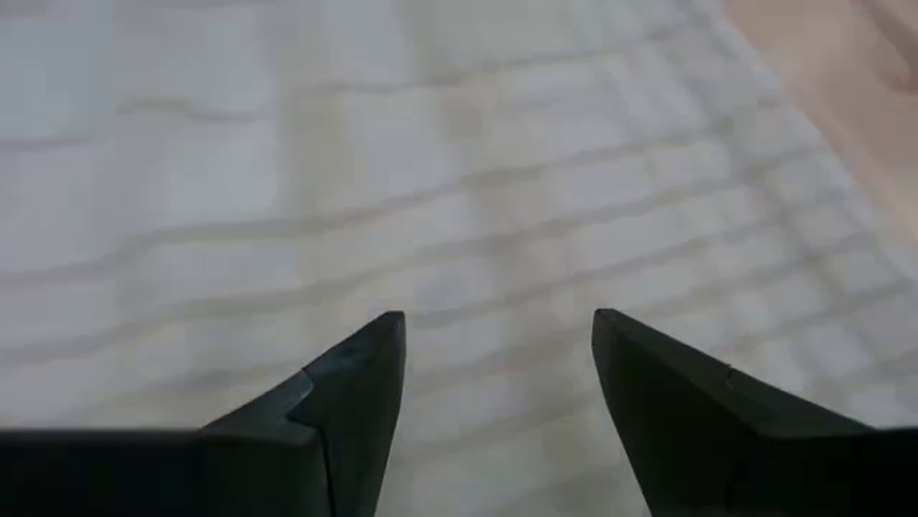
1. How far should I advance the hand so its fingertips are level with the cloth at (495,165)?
About 3.3 inches, forward only.
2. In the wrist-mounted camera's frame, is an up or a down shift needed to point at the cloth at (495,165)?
Up, toward the cloth at (495,165).
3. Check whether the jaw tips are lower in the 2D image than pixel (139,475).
No.
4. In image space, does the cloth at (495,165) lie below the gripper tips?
No.
